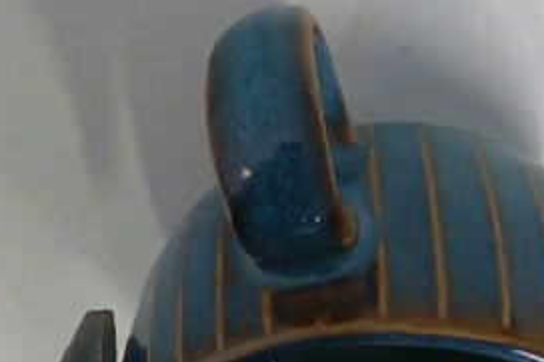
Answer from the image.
> Explaining to a person looking back at the camera: is the mug on their right or left relative to the handle?
A: left
B: right
A
> If a visual-servo error is the mug's pixel position minus the handle's, does the x part of that error point left or right?
A: right
B: left
A
> Turn the image a quarter turn anticlockwise: which of the mug or the handle is then nearer the right-hand edge?
A: the handle
B: the mug
B
